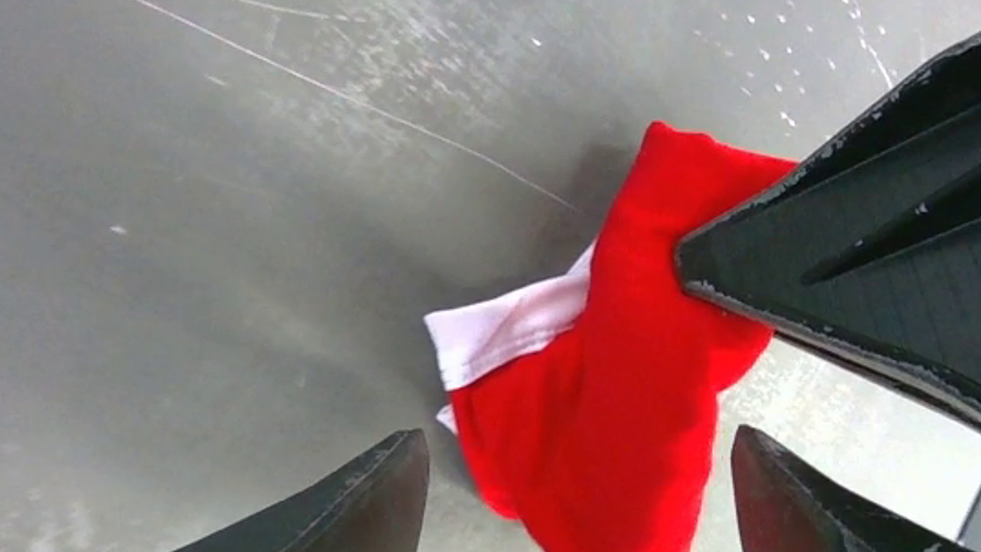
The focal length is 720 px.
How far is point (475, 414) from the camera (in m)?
0.183
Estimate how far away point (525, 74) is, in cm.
18.5
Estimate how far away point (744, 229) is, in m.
0.156
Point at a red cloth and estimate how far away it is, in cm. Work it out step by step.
Pixel: (585, 435)
Edges: (541, 545), (699, 134)
Size in pixels = √((699 − 541)² + (545 − 134)²) = 440 px
Actual size ≈ 10.7 cm
Distance from the camera = focal length × actual size / size in pixels = 720 × 10.7 / 440 = 17.5 cm
